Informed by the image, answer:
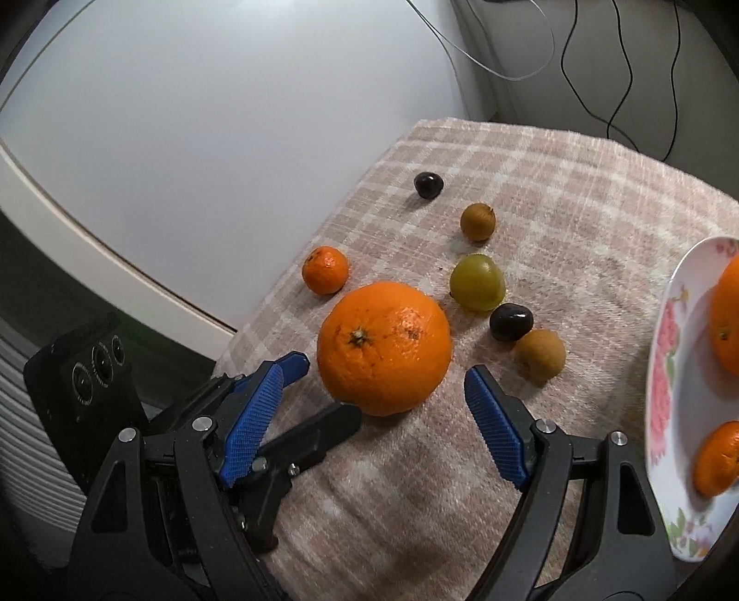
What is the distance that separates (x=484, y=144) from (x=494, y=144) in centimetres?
1.1

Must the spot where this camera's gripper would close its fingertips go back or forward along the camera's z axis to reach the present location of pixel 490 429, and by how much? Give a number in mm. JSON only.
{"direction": "back", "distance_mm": 45}

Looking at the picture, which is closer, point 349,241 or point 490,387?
point 490,387

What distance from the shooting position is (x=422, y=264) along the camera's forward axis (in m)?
0.203

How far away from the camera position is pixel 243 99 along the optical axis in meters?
0.205

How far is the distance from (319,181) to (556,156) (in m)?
0.244

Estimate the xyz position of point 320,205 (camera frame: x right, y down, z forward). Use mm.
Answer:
(-58, -99, 311)

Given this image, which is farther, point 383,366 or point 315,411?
point 315,411

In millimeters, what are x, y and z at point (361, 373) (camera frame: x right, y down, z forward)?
(-4, 36, 123)

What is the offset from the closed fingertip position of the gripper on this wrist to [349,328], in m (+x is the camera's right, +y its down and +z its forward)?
(-0.011, -0.020, 0.004)

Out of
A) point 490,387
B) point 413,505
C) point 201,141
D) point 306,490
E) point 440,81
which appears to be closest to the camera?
point 490,387

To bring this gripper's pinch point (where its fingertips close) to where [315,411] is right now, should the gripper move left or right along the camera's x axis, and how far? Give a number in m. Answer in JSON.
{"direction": "left", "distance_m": 0.039}

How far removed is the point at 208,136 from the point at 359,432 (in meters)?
0.271

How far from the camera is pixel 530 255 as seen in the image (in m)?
0.163

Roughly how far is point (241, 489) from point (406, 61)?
1.502ft

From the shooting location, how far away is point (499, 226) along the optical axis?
7.34 inches

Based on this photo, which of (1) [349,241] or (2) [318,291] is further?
(1) [349,241]

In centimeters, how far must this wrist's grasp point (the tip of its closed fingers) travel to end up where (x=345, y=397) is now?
2.0

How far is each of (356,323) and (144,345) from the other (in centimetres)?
37.9

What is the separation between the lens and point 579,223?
0.500ft

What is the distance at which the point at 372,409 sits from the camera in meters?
0.132

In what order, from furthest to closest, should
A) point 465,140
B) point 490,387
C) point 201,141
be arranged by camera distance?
1. point 465,140
2. point 201,141
3. point 490,387

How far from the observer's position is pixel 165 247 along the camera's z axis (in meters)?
0.213

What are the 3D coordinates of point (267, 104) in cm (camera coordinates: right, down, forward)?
(-10.2, -18.4, 22.2)

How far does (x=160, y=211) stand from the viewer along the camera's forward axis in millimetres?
198

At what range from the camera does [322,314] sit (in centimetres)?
22.5

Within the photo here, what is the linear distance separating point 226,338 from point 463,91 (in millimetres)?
524
